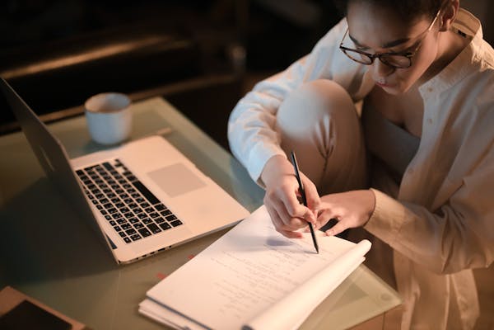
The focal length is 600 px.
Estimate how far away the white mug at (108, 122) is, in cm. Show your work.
Opposite edges: (108, 92), (108, 145)
Actual size ≈ 11.8 cm
Apparent size = 145 − 92 = 53 px
Distance = focal length × actual size / apparent size = 600 × 11.8 / 53 = 133.6 cm
